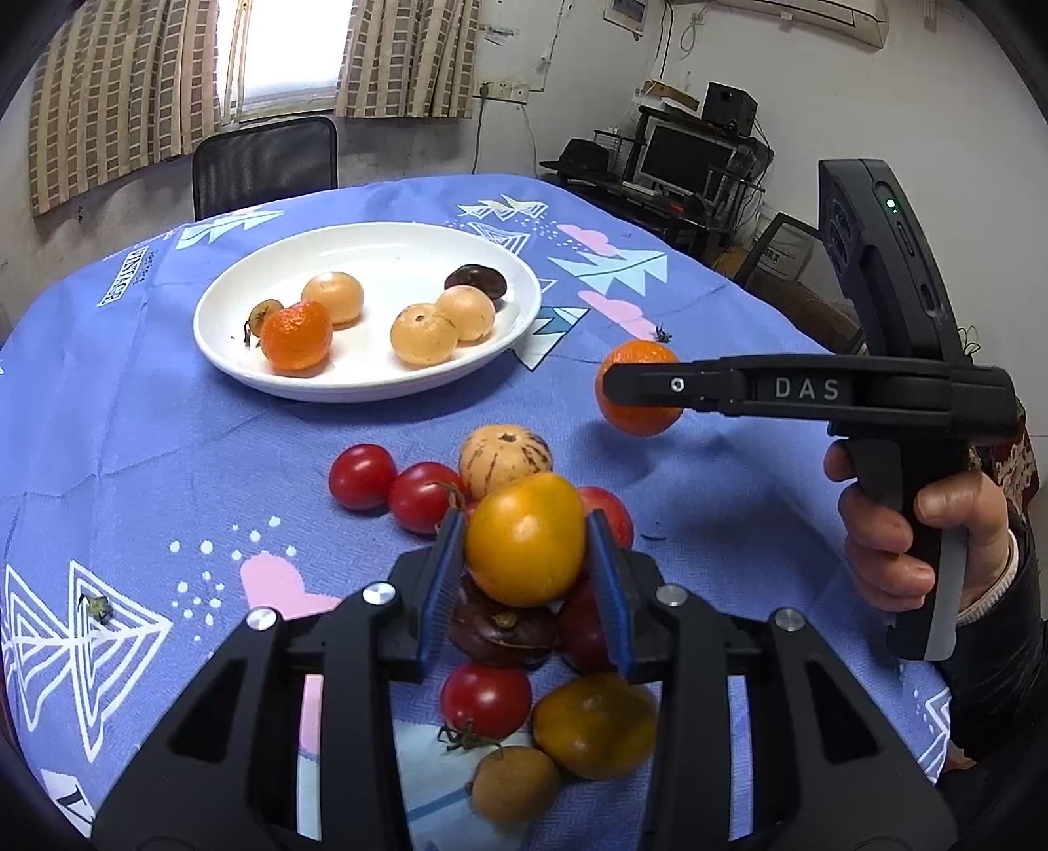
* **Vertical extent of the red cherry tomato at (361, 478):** 0.8 inches
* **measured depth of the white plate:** 13.3 inches
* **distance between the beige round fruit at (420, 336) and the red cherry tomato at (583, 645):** 6.9 inches
